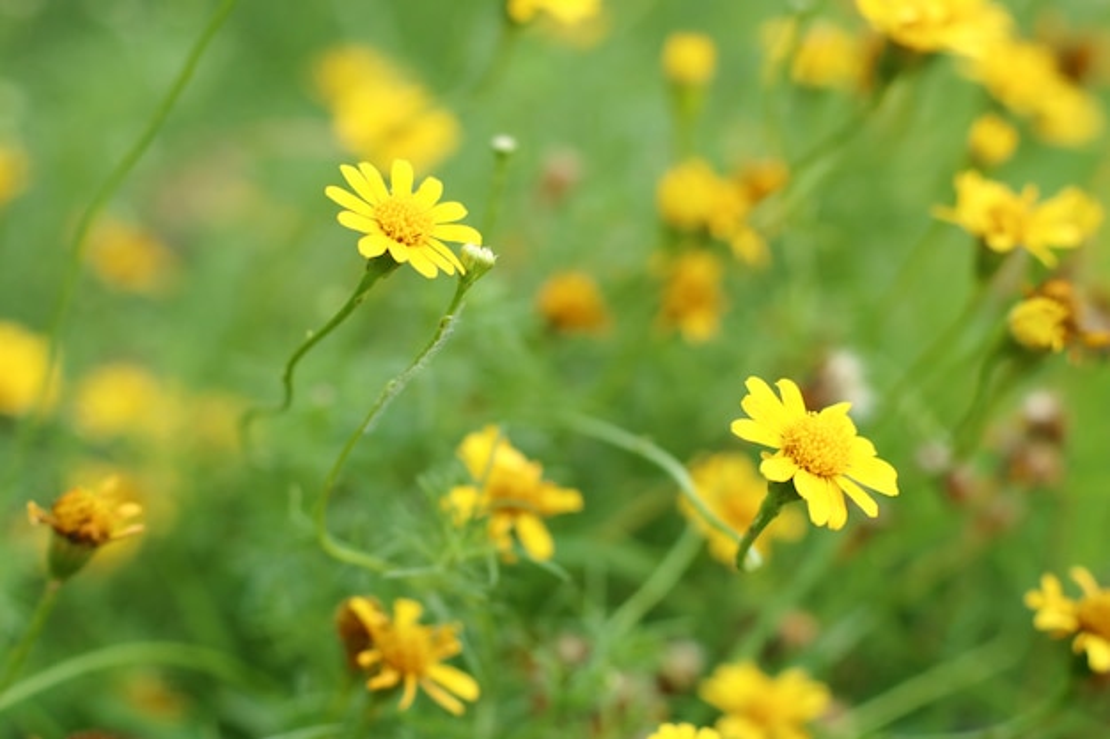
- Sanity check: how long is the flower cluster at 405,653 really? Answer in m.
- 0.019 meters
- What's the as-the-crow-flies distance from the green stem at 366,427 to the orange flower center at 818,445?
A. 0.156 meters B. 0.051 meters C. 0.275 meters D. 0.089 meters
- B
